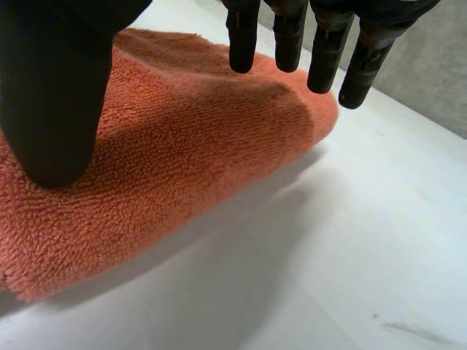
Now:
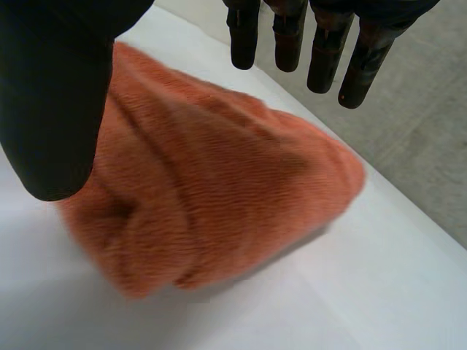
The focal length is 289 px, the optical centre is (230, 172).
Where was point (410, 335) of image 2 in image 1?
[389, 263]
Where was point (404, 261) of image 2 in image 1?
[396, 179]
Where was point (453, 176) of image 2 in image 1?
[463, 72]
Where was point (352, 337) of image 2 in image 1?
[300, 283]
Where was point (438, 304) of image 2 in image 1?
[437, 219]
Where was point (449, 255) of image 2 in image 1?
[462, 162]
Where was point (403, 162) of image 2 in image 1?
[403, 71]
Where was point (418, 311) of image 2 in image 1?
[406, 233]
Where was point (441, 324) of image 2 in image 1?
[438, 241]
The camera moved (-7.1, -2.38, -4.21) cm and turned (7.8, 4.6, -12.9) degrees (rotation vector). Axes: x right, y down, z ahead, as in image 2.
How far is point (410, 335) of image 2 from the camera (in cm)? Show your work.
Match in image 1: (389, 263)
Lens distortion: small
Corrected for the turn = (389, 263) rotated by (-7.8, -4.6, 12.9) degrees = (340, 336)
Shift in x = 340 − 410 = -70 px
Pixels from centre = 340 − 230 = 110 px
Depth = (focal length × move right − pixels from centre × move ahead) / shift = (289 × (-7.1) − 110 × (-4.21)) / (-70) = (-2051.9 − (-463.1)) / (-70) = -1588.8 / (-70) = 22.7 cm
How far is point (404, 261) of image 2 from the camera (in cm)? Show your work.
Match in image 1: (396, 179)
Lens distortion: small
Corrected for the turn = (396, 179) rotated by (-7.8, -4.6, 12.9) degrees = (360, 251)
Shift in x = 360 − 404 = -44 px
Pixels from centre = 360 − 230 = 130 px
Depth = (focal length × move right − pixels from centre × move ahead) / shift = (289 × (-7.1) − 130 × (-4.21)) / (-44) = (-2051.9 − (-547.3)) / (-44) = -1504.6 / (-44) = 34.2 cm
